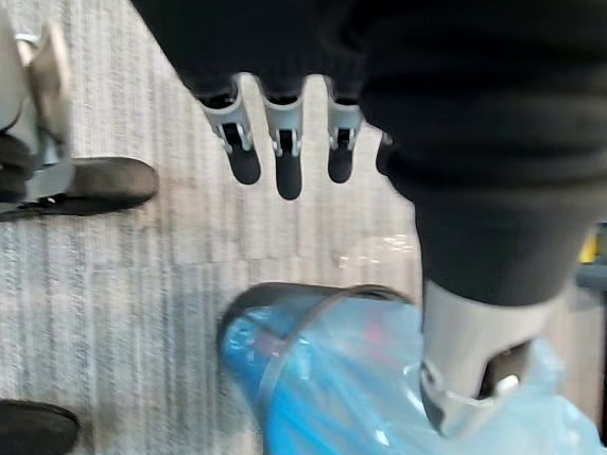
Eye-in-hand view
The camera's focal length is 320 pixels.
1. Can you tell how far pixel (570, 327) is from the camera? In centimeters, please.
103.8 cm
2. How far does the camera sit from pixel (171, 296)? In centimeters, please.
47.4 cm
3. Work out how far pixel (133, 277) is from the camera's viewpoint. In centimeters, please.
45.7 cm
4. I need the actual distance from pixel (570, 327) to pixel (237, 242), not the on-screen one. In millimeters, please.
1203 mm
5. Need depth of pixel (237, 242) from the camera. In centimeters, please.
51.1 cm
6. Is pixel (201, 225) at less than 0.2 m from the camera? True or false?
false
